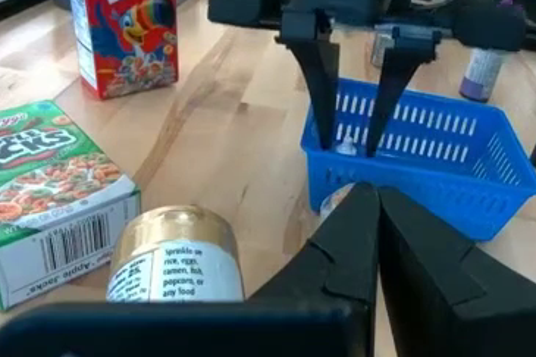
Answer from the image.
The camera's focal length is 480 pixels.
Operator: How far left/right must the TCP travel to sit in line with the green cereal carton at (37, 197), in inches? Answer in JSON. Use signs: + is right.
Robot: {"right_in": -6.7}
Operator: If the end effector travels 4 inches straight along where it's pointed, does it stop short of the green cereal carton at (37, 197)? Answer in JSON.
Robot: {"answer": true}
